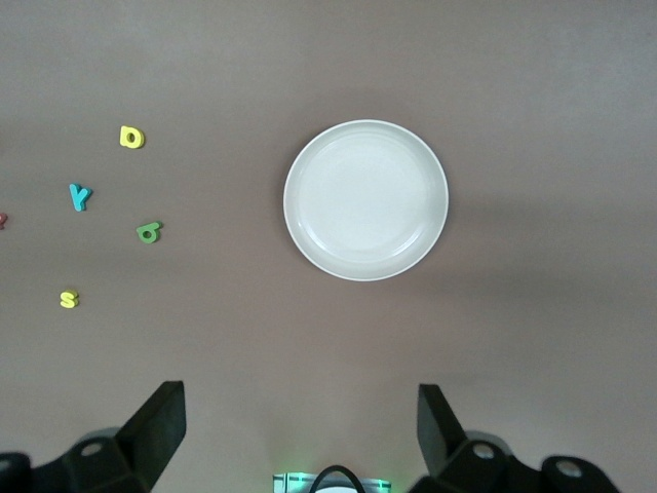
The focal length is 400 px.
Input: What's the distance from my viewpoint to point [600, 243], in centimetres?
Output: 50.8 cm.
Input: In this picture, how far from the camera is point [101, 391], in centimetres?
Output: 61.4 cm.
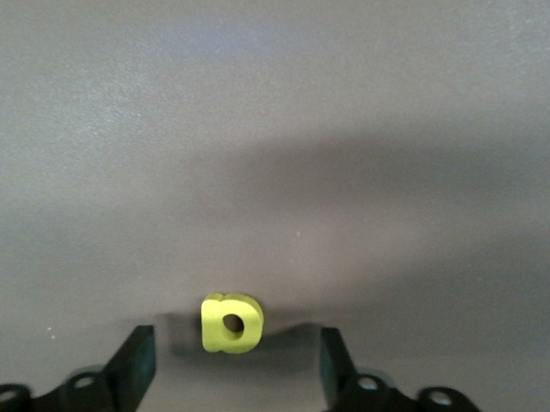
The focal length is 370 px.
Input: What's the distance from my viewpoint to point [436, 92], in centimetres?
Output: 13.9 cm.
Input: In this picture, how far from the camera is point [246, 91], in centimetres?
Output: 14.2 cm.
